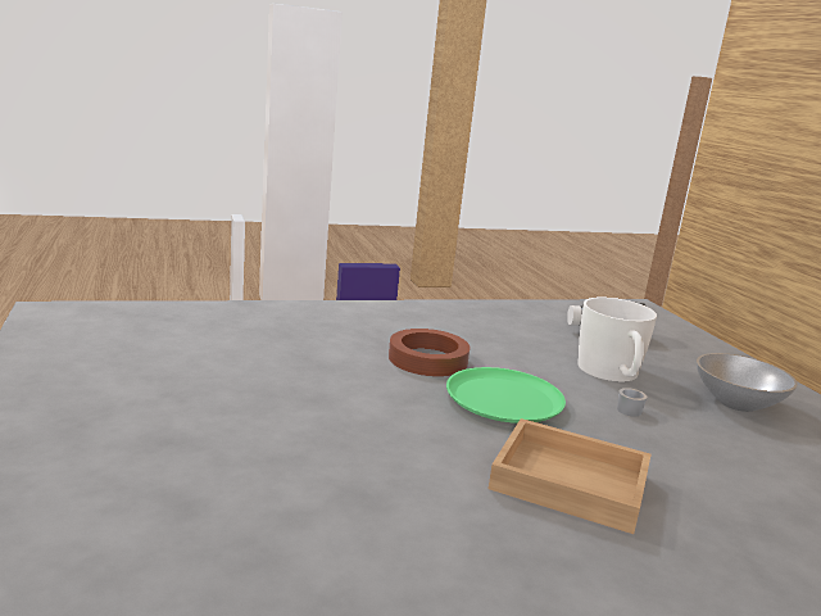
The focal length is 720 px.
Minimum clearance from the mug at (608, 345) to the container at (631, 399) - 3 cm
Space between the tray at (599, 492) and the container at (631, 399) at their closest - 13 cm
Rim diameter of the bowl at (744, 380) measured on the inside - 11 cm
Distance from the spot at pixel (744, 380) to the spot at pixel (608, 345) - 19 cm
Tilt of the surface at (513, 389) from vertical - 90 degrees
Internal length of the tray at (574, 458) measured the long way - 12 cm
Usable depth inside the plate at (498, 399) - 1 cm
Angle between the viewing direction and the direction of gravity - 71 degrees
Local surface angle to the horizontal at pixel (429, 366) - 90 degrees
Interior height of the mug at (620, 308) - 8 cm
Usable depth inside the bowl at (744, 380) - 4 cm
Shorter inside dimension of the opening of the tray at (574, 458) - 9 cm
